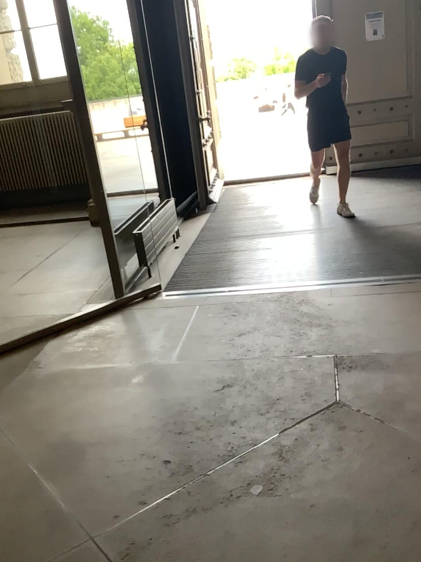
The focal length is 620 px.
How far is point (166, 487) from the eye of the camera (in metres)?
2.40

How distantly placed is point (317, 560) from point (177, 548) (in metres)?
0.47

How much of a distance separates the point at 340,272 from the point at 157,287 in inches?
53.0

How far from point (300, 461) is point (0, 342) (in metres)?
2.27

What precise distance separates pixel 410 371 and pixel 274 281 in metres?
1.62

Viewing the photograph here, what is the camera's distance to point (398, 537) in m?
2.00

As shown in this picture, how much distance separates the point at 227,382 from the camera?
3.14m

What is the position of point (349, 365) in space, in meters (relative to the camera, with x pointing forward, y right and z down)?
(3.14, 0.70, 0.43)

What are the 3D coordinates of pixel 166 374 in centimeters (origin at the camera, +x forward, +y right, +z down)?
(332, -24, 50)

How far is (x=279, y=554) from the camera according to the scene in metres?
1.99

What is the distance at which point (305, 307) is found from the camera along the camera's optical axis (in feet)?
12.9

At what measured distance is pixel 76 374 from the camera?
346 centimetres

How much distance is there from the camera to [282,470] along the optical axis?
242 cm

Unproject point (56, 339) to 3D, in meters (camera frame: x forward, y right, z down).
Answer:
(3.96, -0.99, 0.37)

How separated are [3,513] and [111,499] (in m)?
0.42

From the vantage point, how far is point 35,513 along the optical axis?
2.34 m

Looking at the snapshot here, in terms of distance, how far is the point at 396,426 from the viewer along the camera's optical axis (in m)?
2.59
